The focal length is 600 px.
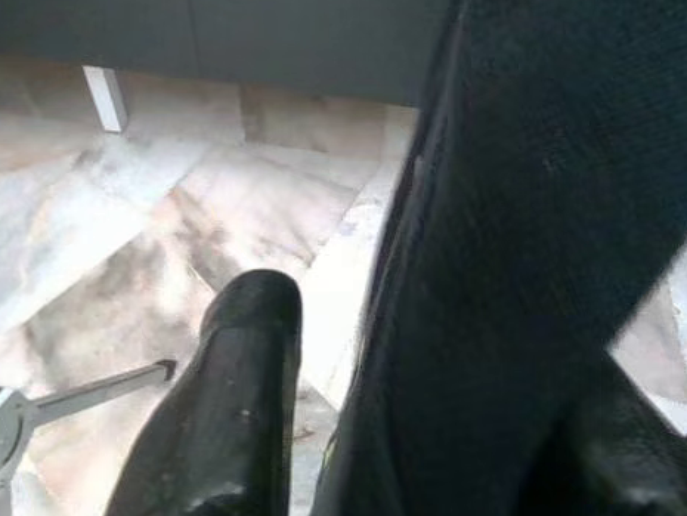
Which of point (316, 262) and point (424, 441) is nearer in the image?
point (424, 441)

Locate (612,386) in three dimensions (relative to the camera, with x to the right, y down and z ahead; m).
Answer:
(0.030, 0.014, 0.066)

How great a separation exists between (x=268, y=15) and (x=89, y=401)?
557 mm

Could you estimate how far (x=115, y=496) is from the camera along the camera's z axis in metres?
0.063

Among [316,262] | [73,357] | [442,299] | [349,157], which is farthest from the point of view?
[349,157]

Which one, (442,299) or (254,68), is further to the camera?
(254,68)

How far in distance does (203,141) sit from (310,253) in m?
0.348

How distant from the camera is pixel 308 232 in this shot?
3.310 ft

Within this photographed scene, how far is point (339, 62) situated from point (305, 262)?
0.315 metres

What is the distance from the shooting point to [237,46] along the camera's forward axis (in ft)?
2.875

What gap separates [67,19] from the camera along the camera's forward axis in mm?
882

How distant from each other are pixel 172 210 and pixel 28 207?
248 mm

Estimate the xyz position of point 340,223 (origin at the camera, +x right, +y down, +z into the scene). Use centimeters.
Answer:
(-0.6, -5.8, 102.6)

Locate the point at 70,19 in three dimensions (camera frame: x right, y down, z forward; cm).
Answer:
(-41.2, -35.8, 88.2)

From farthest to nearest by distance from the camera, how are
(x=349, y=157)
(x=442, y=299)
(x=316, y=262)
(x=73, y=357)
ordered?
(x=349, y=157), (x=316, y=262), (x=73, y=357), (x=442, y=299)

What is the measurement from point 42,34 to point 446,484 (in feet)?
3.401

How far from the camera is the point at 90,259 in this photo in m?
0.956

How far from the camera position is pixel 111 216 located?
1014 millimetres

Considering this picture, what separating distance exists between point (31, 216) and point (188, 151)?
0.296m

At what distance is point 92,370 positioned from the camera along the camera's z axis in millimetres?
835

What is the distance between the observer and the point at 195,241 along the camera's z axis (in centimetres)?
98.6

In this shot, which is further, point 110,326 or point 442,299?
point 110,326

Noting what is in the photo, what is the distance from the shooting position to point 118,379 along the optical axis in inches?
27.85
